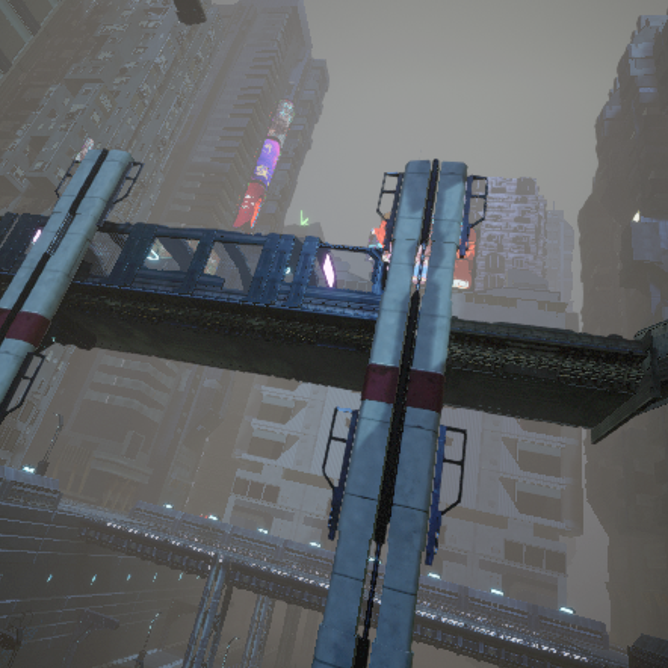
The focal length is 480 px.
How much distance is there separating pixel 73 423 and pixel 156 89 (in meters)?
49.3

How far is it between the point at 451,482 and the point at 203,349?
64.6 meters

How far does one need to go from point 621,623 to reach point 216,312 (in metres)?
76.2

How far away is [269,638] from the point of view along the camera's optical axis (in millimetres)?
79186

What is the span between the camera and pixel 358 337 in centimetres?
1626

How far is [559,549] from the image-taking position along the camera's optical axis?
70842mm

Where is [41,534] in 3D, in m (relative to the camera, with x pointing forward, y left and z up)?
(36.64, 22.07, -14.91)

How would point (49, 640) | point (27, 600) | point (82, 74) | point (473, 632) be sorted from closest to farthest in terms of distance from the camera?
point (473, 632) → point (27, 600) → point (49, 640) → point (82, 74)

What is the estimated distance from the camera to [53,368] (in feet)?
174

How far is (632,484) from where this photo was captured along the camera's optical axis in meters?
62.5

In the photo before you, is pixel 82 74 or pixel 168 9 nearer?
pixel 82 74

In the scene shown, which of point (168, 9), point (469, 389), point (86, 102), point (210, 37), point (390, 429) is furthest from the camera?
point (210, 37)

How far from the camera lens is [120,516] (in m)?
54.9

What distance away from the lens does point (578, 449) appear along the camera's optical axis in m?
78.4

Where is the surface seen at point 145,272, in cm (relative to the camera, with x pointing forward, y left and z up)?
(1858, 745, 246)

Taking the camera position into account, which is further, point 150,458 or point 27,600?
point 150,458

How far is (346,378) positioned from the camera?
19.2 m

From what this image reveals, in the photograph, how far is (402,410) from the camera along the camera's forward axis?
13.5 meters

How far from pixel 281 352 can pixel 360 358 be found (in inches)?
122

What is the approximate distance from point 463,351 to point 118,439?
6513 centimetres

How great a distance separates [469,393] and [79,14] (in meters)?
82.8

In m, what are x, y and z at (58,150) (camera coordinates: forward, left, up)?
(51.13, 30.90, 20.60)

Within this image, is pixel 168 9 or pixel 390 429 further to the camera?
pixel 168 9
